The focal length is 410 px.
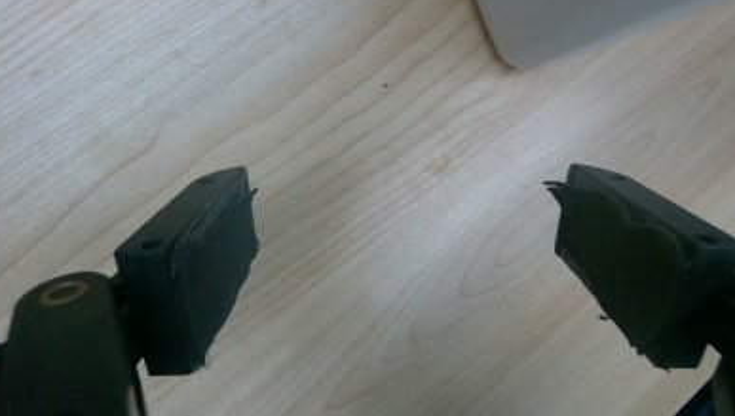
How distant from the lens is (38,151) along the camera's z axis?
0.152m

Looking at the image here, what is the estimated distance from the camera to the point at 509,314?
19.3 cm

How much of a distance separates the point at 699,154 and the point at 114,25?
0.277 metres

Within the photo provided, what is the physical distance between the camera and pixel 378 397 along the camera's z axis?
0.183m

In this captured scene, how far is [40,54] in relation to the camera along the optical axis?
150 millimetres

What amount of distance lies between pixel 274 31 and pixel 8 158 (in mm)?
106

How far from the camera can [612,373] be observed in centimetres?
20.6

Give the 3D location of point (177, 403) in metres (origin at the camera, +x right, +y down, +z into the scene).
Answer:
(-0.076, 0.078, 0.166)

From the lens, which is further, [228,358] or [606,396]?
[606,396]

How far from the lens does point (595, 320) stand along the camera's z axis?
0.202 metres

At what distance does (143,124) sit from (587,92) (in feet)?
0.644

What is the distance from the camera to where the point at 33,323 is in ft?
0.208

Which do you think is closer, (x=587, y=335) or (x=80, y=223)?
(x=80, y=223)

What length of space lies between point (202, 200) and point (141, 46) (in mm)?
103

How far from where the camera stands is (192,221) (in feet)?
0.261

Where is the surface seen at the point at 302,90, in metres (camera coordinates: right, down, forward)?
(-0.026, -0.048, 0.169)

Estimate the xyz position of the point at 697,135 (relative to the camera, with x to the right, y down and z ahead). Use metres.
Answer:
(0.173, -0.038, 0.208)

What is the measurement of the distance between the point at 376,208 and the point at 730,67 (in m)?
0.205

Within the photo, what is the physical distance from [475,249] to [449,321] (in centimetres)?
3.5

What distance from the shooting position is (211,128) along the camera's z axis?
163 millimetres
